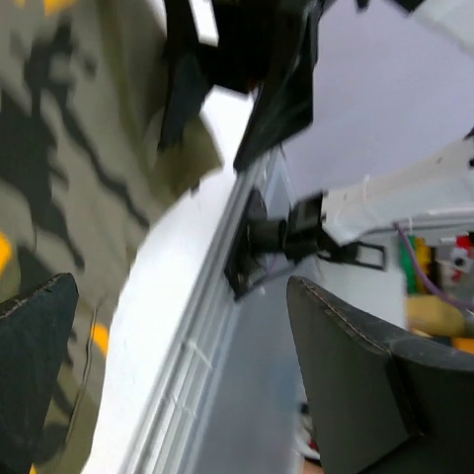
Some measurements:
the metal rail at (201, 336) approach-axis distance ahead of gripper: 143 mm
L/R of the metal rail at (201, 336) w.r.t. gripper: right
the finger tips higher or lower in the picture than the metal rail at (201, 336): higher
